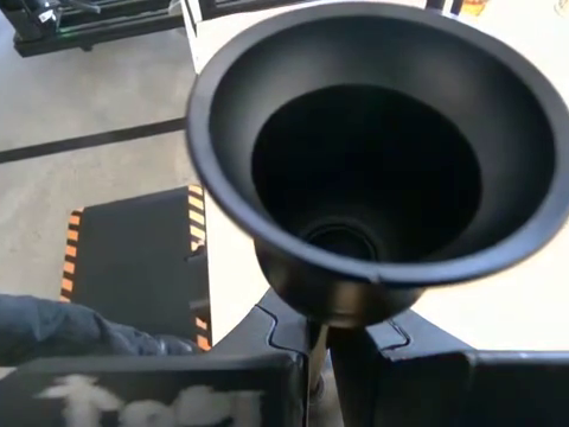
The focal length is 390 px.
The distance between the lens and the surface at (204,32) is 32 cm.
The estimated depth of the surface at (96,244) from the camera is 134 cm.
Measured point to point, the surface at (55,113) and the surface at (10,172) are 32 cm apart.
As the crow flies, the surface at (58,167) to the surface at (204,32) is 146 cm.
